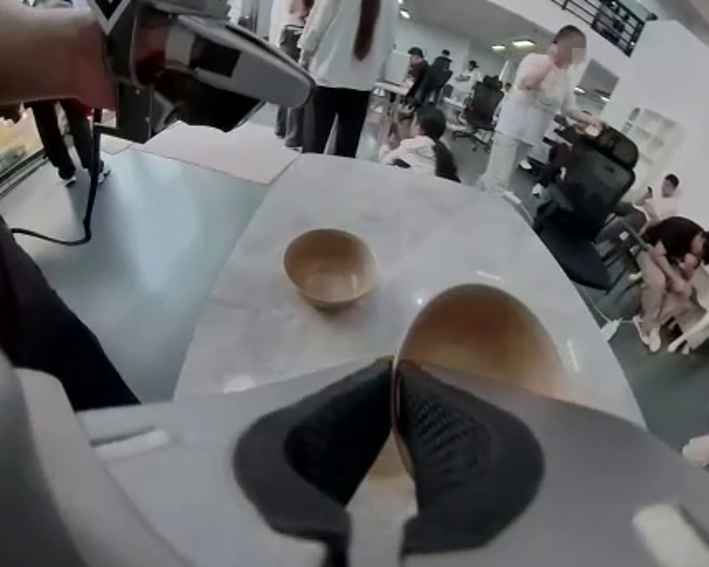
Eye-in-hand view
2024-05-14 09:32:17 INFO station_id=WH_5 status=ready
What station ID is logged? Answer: The logged station ID is WH_5.
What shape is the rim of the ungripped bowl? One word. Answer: Round
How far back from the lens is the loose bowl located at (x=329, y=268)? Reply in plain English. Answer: The loose bowl located at (x=329, y=268) has a depth from the camera of 35.7cm.
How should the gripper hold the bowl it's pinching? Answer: Firmly by the rim, without squeezing too hard.
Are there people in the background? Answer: Yes, several people.
